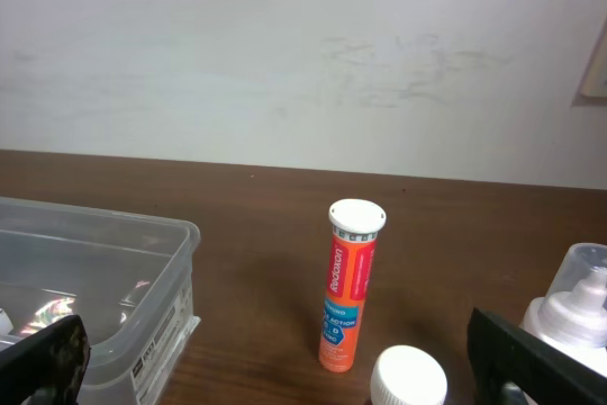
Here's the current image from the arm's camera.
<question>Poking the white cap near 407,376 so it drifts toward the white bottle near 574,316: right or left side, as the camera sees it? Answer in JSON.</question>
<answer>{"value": "left"}</answer>
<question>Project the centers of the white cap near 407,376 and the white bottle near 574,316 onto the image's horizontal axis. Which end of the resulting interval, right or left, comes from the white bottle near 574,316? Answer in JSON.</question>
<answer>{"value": "right"}</answer>
